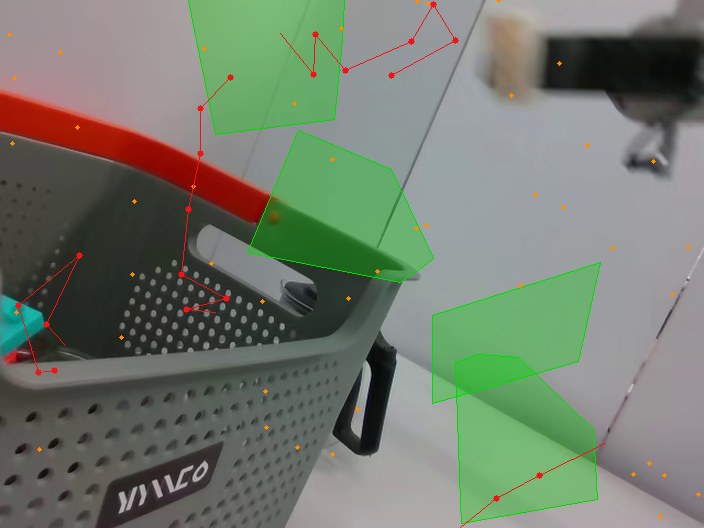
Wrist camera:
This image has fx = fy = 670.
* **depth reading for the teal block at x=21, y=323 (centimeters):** 32.9
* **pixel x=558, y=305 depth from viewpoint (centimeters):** 87.6
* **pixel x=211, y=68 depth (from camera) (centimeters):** 54.2
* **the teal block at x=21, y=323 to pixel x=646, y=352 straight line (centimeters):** 74.1
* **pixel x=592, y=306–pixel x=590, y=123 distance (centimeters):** 23.1
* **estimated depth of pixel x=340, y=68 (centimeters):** 69.9
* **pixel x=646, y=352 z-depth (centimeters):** 84.0
